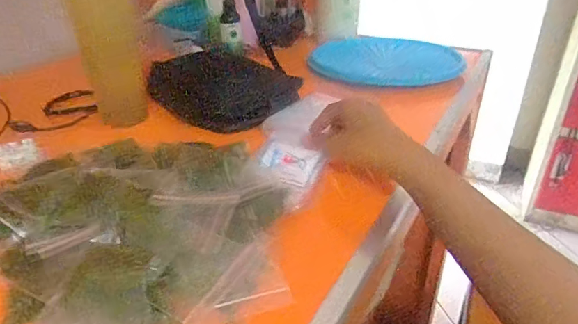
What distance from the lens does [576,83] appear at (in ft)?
3.946

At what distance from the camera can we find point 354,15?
0.779 m

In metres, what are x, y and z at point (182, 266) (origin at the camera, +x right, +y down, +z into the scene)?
(-0.074, 0.072, 0.304)

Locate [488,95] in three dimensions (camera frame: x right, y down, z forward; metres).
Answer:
(0.733, -0.244, 1.621)

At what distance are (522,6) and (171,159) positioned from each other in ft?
4.875

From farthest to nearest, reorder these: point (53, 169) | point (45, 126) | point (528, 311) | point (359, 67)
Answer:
1. point (359, 67)
2. point (45, 126)
3. point (53, 169)
4. point (528, 311)

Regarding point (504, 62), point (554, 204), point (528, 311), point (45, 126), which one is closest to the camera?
point (528, 311)

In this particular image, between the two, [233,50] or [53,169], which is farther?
[233,50]

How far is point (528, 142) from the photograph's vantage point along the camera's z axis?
159.9 cm

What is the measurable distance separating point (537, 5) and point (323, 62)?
44.51 inches

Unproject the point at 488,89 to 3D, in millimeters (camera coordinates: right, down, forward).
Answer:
(738, -269, 1632)

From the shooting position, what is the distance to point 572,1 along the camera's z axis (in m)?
1.345

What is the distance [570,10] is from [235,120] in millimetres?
1282

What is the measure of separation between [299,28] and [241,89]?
0.278m

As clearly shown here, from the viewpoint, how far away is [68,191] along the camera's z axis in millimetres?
356

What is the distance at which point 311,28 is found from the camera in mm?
829

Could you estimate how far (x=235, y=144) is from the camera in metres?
0.445

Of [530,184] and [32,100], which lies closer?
[32,100]

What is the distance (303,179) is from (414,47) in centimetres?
40.4

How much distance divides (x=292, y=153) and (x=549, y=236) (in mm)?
1239

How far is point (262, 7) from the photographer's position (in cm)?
78.2

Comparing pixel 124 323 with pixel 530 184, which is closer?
pixel 124 323

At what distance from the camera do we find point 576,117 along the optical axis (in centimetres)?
125.6
